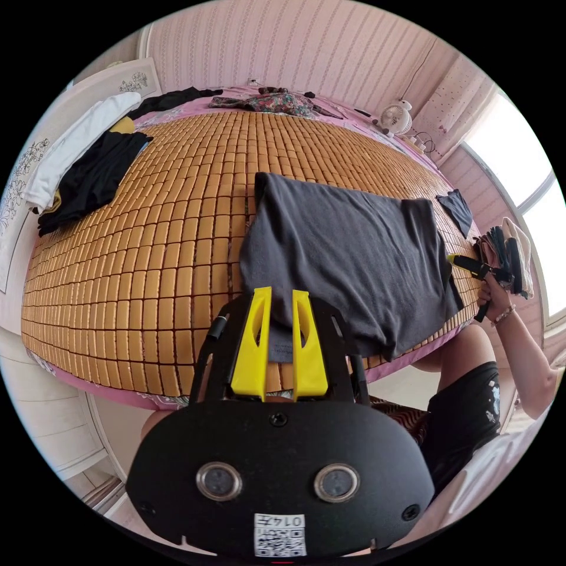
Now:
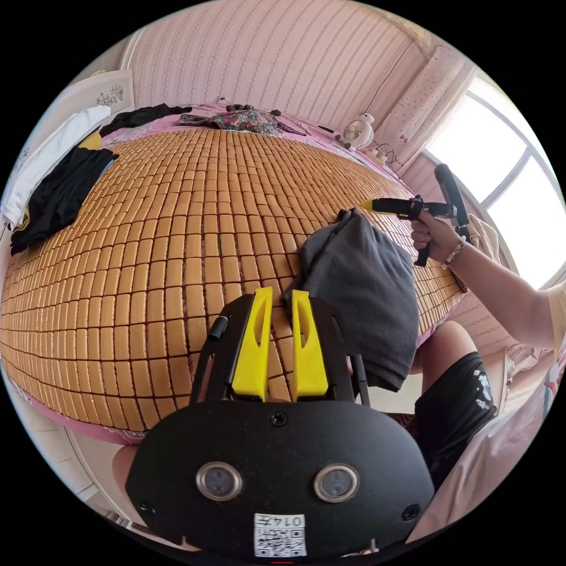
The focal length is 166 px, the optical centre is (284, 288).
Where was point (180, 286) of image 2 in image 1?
[225, 263]
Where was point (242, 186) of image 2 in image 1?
[283, 169]
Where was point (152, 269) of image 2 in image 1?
[199, 246]
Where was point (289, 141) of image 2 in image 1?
[326, 125]
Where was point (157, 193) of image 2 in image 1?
[198, 173]
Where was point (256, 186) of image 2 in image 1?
[296, 169]
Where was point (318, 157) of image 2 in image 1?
[356, 142]
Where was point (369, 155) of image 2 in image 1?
[407, 143]
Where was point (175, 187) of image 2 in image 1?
[216, 168]
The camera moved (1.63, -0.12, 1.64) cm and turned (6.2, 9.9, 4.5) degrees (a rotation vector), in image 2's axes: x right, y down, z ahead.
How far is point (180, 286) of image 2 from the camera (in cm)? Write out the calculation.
In image 1: (225, 263)
Lens distortion: too large to triangulate
Depth by eye ≈ 20.4 cm
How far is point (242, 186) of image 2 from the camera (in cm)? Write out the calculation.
In image 1: (283, 169)
Lens distortion: too large to triangulate
Depth by eye ≈ 34.6 cm
